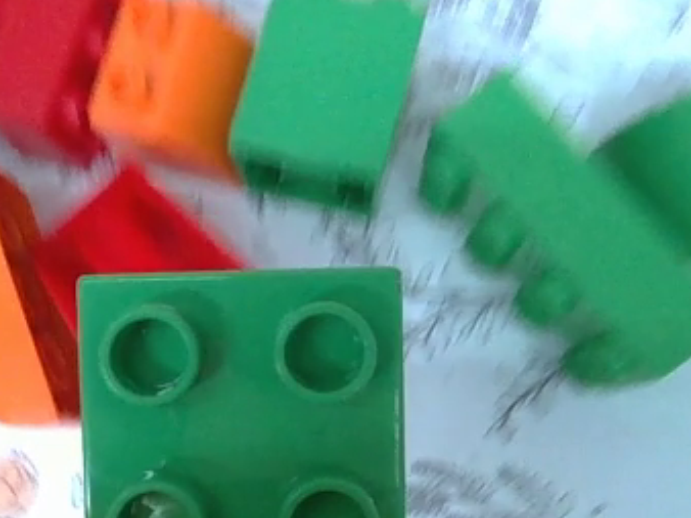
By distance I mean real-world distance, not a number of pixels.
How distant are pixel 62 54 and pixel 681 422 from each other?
15.3 centimetres

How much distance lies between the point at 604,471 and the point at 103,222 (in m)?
0.12

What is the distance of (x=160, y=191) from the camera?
0.586 feet

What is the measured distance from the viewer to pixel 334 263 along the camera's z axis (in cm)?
18.6

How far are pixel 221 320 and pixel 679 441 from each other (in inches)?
5.40

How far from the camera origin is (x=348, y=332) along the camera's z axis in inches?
2.84

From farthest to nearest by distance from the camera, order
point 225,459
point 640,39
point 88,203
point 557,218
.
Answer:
point 640,39, point 88,203, point 557,218, point 225,459

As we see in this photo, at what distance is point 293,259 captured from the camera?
0.19 metres

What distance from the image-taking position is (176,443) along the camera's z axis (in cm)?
7.1

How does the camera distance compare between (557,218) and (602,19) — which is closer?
(557,218)

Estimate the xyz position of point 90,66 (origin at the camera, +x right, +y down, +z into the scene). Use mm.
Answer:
(-55, -42, 171)

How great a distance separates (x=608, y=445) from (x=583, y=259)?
0.155 feet

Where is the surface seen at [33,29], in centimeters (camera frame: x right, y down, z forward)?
(-6.7, -4.9, 16.7)

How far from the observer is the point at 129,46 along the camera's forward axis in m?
0.17

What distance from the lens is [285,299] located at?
0.07 meters

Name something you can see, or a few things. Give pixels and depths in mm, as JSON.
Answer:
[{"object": "green brick", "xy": [248, 437], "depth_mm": 71}]

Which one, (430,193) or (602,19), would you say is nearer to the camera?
(430,193)

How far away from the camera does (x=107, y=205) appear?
0.582 feet
